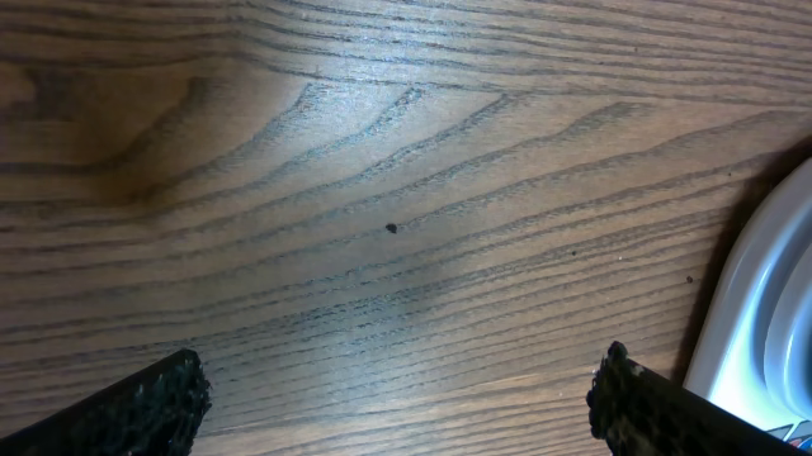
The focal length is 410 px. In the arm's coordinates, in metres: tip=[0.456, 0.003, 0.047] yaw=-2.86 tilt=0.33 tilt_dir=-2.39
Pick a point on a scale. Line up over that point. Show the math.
Scale: at (751, 361)
Going straight down, the gripper lands at: (359, 280)
Error right in the picture: about 0.184 m
Error up in the picture: about -0.056 m
Picture right, in the arm's axes = (cos(yaw), sin(yaw)) = (cos(-2.86), sin(-2.86)) = (-0.961, -0.278)
Picture up, in the arm's axes = (-sin(yaw), cos(yaw)) = (0.278, -0.961)
Move = error right * picture right + error up * picture up = 0.184 * (-0.961, -0.278) + (-0.056) * (0.278, -0.961) = (-0.192, 0.003) m
Target = tip + move = (0.456, 0.003) + (-0.192, 0.003) = (0.264, 0.006) m
Length of the move = sqrt((-0.192)^2 + 0.003^2) = 0.192 m
Lined up already (within 0.02 m)? 0.192 >= 0.02, so no
